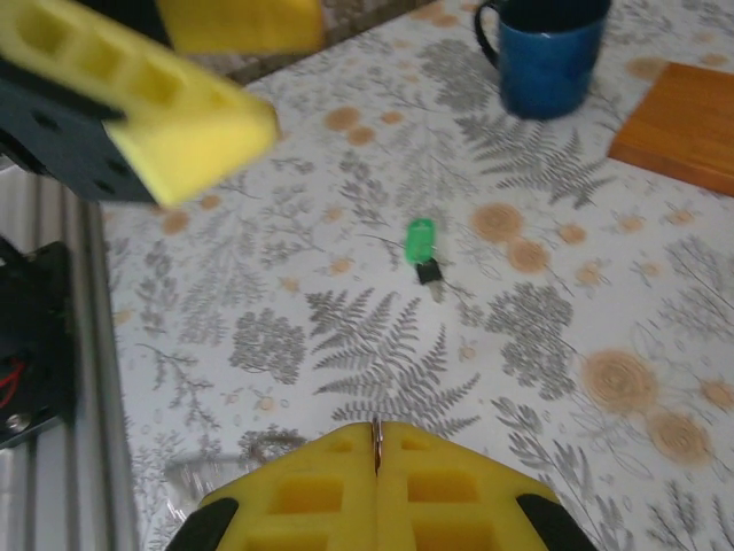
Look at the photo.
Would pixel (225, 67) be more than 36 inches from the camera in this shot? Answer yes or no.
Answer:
no
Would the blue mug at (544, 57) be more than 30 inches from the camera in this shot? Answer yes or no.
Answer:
no
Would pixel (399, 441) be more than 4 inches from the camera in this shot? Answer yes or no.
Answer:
no
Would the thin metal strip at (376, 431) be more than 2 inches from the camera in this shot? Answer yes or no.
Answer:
yes
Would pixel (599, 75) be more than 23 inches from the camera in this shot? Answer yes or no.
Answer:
no
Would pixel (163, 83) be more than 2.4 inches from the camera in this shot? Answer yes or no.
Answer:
yes
